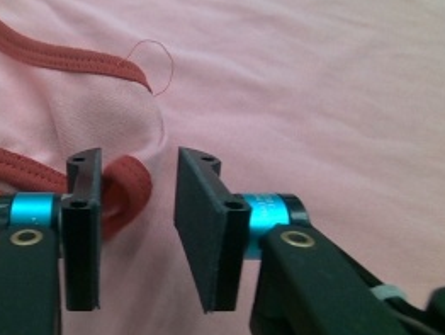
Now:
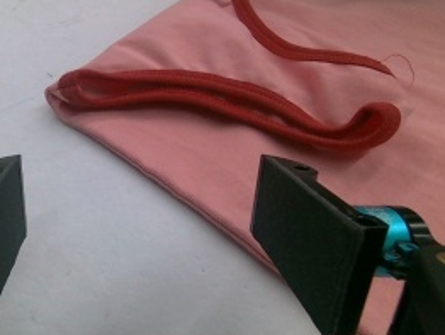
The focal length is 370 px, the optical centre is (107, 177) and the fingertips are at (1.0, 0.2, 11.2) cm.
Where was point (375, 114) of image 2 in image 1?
[115, 184]
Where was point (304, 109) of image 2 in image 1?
[41, 156]
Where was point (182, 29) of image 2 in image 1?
out of view
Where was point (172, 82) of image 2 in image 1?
out of view
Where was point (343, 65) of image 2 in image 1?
[79, 75]
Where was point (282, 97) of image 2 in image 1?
[4, 151]
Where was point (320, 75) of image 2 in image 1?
[53, 96]
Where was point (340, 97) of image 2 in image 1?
[81, 132]
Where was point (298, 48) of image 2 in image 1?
[27, 43]
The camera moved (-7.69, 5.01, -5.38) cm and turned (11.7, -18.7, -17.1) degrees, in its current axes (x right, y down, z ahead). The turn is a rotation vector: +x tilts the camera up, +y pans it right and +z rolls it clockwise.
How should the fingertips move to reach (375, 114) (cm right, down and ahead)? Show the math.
In image 1: (115, 184)
Lens distortion: small
Corrected for the turn = (115, 184) rotated by (-11.7, 18.7, 17.1) degrees = (227, 285)
Shift in y = 285 - 114 = 171 px
Pixels from centre = 285 - 177 = 108 px
Depth = (focal length * move down - pixels from centre * move ahead) / shift = (370 * 5.01 - 108 * (-5.38)) / 171 = (1853.7 - (-581.04)) / 171 = 2434.74 / 171 = 14.2 cm
Right of the camera = (x - centre x) * depth / focal length = (375 - 107) * 14.2 / 370 = 10.3 cm
Down from the camera = (y - centre y) * depth / focal length = (114 - 177) * 14.2 / 370 = -2.4 cm
From the fingertips = (right, down, depth) - fingertips = (10.3, -2.4, 14.2) - (1.0, 0.2, 11.2) = (9.3, -2.6, 3.0) cm
Between the fingers? no
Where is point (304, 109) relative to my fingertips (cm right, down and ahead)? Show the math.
In image 1: (41, 156)
Lens distortion: small
Corrected for the turn = (41, 156) rotated by (-11.7, 18.7, 17.1) degrees = (159, 231)
Shift in x = 159 - 304 = -145 px
Pixels from centre = 159 - 107 = 52 px
Depth = (focal length * move right - pixels from centre * move ahead) / shift = (370 * (-7.69) - 52 * (-5.38)) / (-145) = (-2845.3 - (-279.76)) / (-145) = -2565.54 / (-145) = 17.7 cm
Right of the camera = (x - centre x) * depth / focal length = (304 - 107) * 17.7 / 370 = 9.4 cm
Down from the camera = (y - centre y) * depth / focal length = (109 - 177) * 17.7 / 370 = -3.3 cm
From the fingertips = (right, down, depth) - fingertips = (9.4, -3.3, 17.7) - (1.0, 0.2, 11.2) = (8.4, -3.5, 6.5) cm
Between the fingers? no
